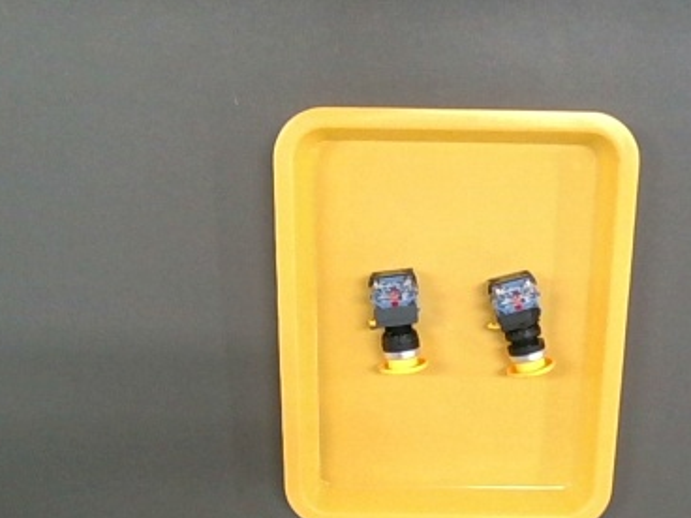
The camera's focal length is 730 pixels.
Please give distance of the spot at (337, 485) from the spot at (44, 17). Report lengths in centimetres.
43 centimetres
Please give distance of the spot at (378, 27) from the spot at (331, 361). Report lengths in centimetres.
26 centimetres
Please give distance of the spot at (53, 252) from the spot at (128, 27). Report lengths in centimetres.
18 centimetres
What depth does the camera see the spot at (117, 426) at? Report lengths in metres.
0.62 metres
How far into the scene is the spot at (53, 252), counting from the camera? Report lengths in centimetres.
60 centimetres
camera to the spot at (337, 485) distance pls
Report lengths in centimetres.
61 centimetres
